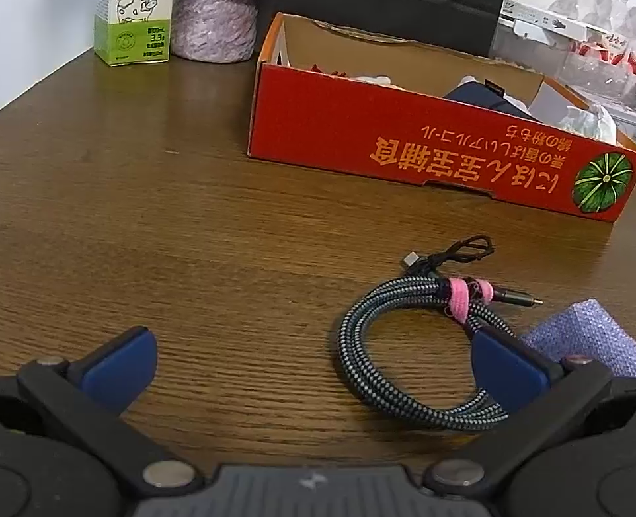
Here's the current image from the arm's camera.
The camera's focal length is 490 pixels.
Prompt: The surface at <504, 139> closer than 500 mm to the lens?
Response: yes

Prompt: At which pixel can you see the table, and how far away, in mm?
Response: <53, 218>, 247 mm

